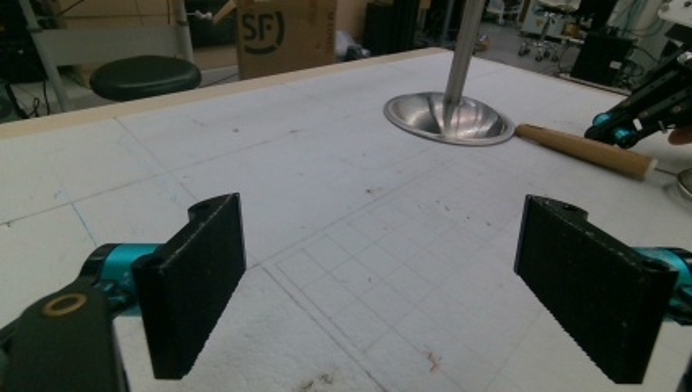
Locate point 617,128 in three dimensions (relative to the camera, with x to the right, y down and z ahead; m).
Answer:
(0.275, -0.069, 0.355)

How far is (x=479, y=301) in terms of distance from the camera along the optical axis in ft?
0.638

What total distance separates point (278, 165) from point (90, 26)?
2.166 m

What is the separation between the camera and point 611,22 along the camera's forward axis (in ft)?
9.416

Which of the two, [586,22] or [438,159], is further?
[586,22]

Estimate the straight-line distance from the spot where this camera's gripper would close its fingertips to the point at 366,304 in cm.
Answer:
8.8

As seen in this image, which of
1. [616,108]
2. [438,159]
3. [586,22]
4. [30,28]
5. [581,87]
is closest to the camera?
[438,159]

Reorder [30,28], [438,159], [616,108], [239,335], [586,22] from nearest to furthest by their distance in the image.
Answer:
[239,335] < [438,159] < [616,108] < [30,28] < [586,22]

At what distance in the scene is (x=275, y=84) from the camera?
0.475 metres

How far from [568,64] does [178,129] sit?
358.5 centimetres

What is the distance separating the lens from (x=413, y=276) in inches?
8.10

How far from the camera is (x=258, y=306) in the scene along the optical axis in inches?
7.10

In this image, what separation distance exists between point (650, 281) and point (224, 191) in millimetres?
245

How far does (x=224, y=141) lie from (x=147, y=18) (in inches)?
82.18

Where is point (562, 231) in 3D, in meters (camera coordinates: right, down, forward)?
(0.052, 0.008, 0.085)

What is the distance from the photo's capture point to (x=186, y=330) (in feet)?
0.230

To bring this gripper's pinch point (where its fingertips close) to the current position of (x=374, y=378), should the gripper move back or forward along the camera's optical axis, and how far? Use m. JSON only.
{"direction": "forward", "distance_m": 0.041}

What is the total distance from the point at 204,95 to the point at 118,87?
0.731 meters

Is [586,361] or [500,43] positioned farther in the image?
[500,43]

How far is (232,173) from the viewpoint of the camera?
28.1 cm

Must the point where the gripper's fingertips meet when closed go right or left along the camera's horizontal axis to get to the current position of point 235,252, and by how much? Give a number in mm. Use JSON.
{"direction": "left", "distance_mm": 39}

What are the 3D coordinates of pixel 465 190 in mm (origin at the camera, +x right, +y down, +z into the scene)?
(98, -5, 289)

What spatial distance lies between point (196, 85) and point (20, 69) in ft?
4.877

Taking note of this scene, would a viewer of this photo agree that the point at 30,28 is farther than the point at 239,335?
Yes

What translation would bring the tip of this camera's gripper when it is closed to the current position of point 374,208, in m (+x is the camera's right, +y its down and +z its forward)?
(0.011, 0.001, 0.145)

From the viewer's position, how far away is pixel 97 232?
0.704 feet

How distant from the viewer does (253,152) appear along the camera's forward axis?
31.4cm
